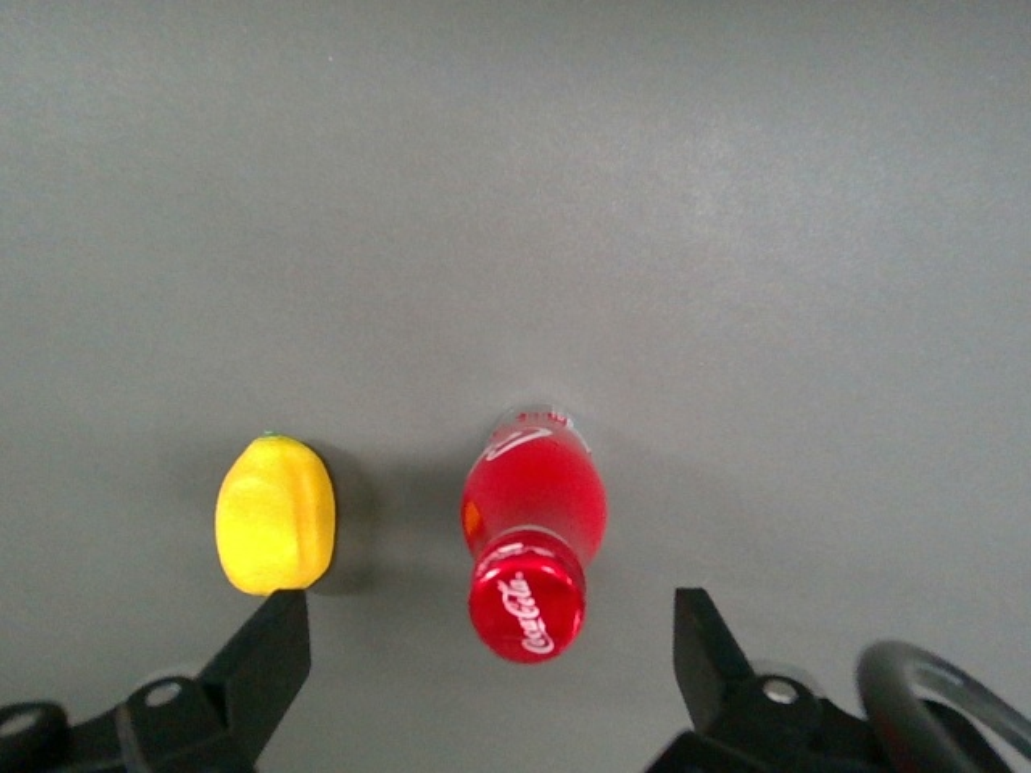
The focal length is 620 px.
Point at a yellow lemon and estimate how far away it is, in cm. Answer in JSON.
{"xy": [274, 511], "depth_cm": 27.9}
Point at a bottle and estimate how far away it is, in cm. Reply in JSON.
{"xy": [535, 490], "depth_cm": 17.9}
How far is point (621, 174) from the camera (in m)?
0.300
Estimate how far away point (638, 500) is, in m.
0.316
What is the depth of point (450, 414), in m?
0.314
